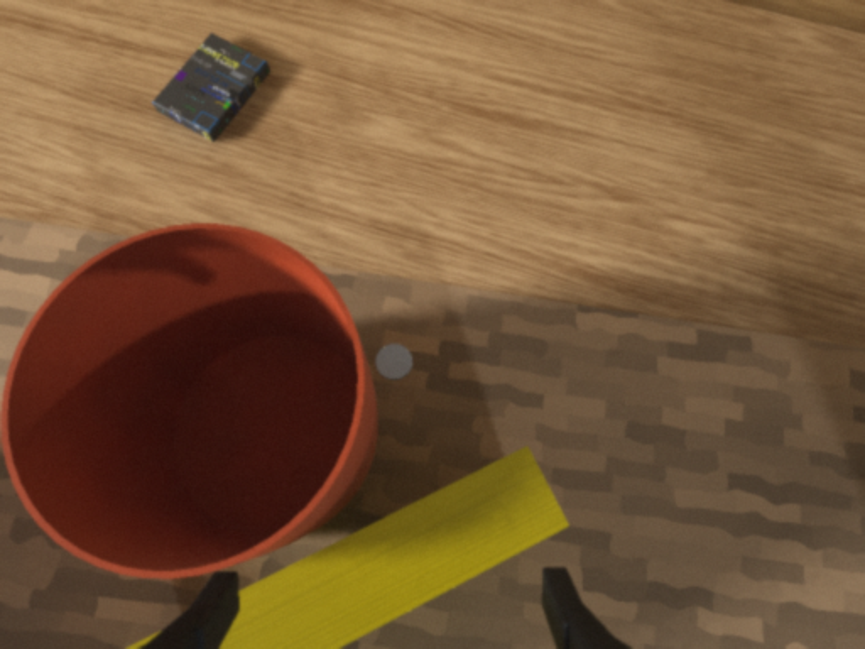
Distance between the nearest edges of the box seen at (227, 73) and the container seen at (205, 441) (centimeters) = 13.5 cm
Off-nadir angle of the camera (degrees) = 17°
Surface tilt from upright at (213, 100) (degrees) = 90°
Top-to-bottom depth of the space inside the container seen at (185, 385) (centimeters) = 12.7 cm
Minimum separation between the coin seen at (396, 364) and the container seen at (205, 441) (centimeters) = 1.0 cm
